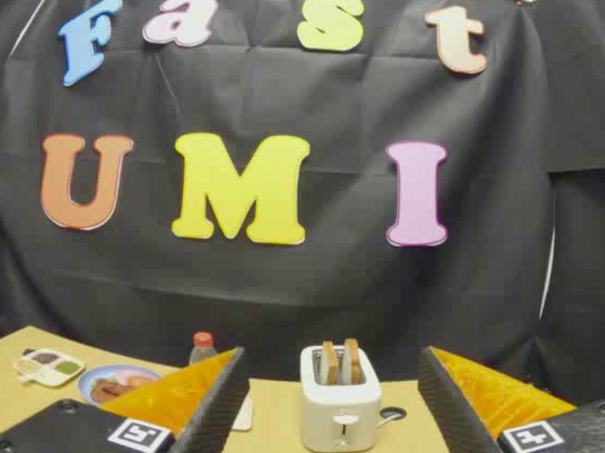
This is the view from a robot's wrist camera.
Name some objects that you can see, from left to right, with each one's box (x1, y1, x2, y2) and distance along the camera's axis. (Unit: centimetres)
orange letter U: [41, 134, 133, 230], 78.2 cm
yellow letter M: [172, 133, 310, 245], 87.2 cm
white toaster: [300, 346, 382, 453], 41.4 cm
purple letter I: [386, 142, 447, 247], 88.6 cm

